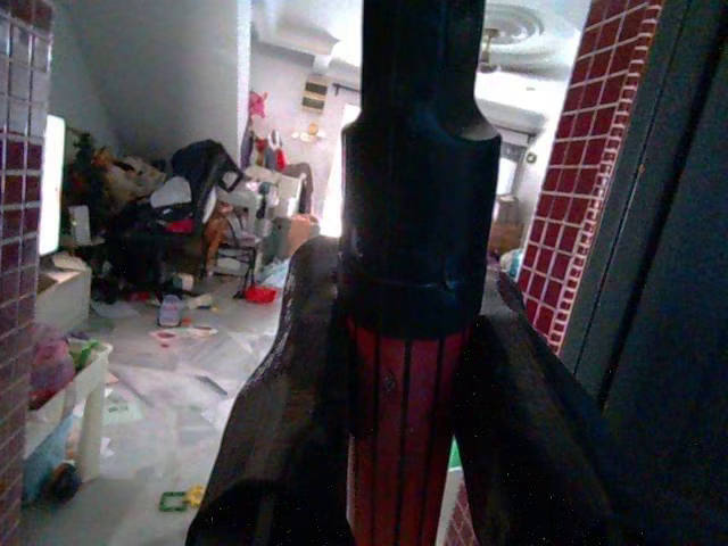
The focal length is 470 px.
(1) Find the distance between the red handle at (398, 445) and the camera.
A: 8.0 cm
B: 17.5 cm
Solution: A
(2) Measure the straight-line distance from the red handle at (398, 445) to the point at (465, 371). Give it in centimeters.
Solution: 1.7 cm
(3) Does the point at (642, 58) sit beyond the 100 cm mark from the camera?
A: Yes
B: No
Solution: B
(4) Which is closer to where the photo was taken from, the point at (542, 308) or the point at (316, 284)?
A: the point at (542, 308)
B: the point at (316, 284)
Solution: B
